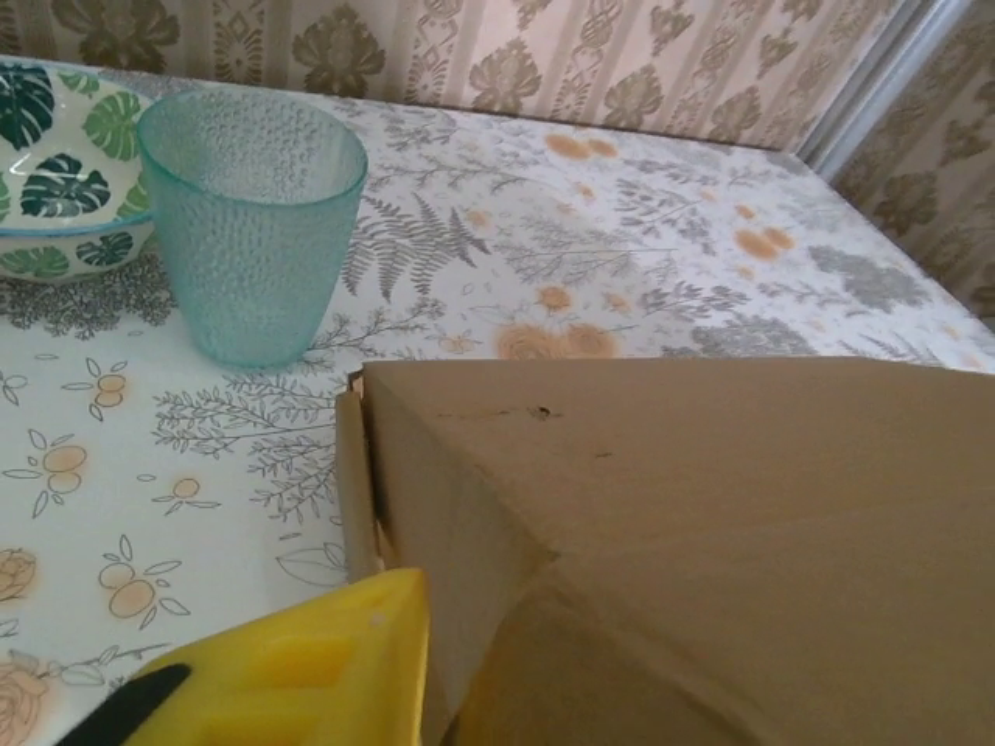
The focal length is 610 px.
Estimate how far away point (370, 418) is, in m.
0.20
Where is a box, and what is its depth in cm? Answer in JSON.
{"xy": [796, 527], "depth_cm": 9.2}
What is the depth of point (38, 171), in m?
0.28
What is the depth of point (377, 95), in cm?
48.5
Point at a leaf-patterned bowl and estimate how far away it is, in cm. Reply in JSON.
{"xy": [73, 201], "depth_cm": 28.6}
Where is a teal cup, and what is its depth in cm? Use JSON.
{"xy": [254, 177], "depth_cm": 26.1}
